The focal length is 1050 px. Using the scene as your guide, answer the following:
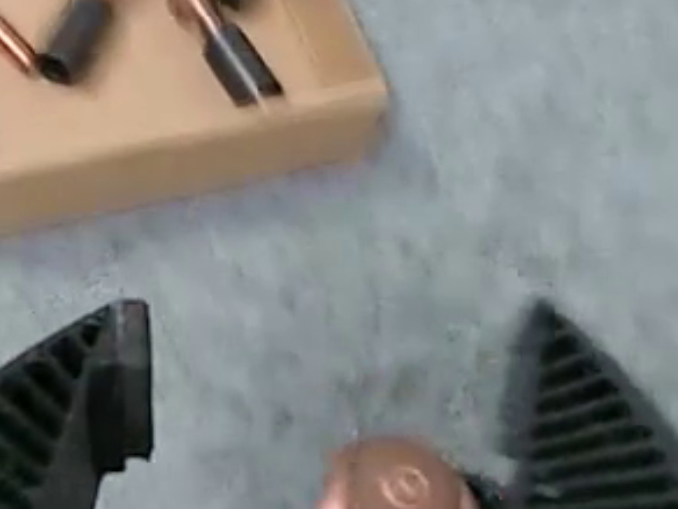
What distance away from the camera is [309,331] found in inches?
14.38

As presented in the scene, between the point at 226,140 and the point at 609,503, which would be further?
the point at 226,140

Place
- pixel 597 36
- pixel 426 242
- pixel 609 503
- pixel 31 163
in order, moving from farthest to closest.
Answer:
pixel 597 36, pixel 426 242, pixel 31 163, pixel 609 503

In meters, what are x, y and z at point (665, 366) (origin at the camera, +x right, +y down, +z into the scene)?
(0.107, 0.036, 0.377)

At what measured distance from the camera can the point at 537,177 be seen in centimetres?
41.2

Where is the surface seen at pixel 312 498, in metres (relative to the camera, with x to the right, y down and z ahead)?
(-0.009, 0.074, 0.335)

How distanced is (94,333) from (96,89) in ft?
0.984

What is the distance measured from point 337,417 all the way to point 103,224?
10.8 cm

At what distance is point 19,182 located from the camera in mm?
339

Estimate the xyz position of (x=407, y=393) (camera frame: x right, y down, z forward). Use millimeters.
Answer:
(22, 45, 358)

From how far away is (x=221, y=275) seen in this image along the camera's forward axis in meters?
0.372

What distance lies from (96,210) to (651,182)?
8.22 inches

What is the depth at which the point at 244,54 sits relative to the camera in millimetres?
401

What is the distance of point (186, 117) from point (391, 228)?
9.0 cm

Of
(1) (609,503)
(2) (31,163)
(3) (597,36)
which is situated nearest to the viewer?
(1) (609,503)

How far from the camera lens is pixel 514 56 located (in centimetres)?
44.5

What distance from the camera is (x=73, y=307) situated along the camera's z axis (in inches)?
14.07

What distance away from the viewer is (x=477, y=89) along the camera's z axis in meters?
0.433

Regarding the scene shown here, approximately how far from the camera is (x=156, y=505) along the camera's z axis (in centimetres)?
32.7

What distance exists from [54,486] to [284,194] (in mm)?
296

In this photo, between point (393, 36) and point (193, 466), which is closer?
point (193, 466)

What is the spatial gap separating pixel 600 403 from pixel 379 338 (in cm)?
25.7
